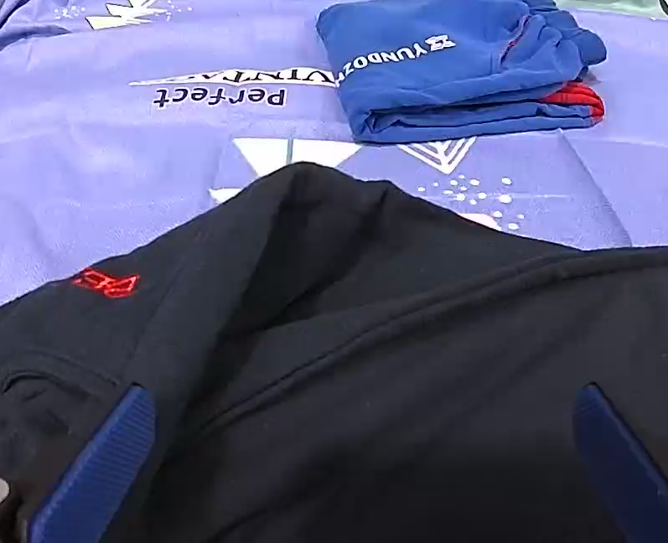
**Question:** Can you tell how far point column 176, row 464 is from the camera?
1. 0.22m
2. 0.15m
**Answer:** 2

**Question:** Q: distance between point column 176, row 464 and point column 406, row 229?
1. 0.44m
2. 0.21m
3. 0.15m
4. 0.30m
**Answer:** 3

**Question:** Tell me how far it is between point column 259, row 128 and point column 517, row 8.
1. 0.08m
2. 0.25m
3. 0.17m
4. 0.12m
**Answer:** 2

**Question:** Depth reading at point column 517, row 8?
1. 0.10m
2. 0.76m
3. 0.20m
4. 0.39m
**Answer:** 4

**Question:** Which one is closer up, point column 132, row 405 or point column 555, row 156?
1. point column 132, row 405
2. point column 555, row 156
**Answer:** 1

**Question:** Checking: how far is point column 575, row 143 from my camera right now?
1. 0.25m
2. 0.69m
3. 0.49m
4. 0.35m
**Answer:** 4

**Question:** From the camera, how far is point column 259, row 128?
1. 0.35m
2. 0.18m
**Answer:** 1

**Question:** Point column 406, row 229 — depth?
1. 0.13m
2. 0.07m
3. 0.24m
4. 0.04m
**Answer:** 3

